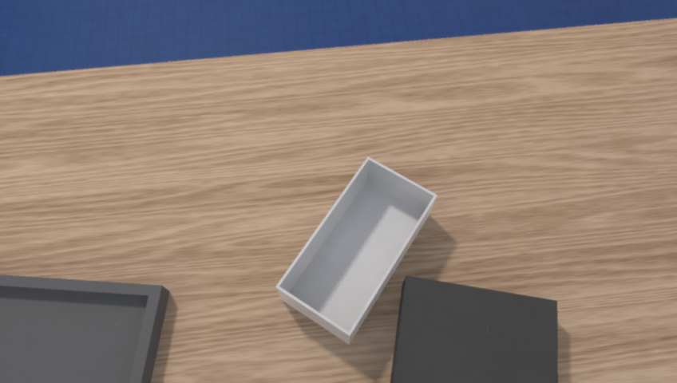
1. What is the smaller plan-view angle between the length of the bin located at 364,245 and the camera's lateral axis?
57°.
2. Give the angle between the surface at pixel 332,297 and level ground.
0°.
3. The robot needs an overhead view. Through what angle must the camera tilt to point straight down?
25°.
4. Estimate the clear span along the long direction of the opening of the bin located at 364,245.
0.103m.
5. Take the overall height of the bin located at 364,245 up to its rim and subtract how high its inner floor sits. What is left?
0.032m.
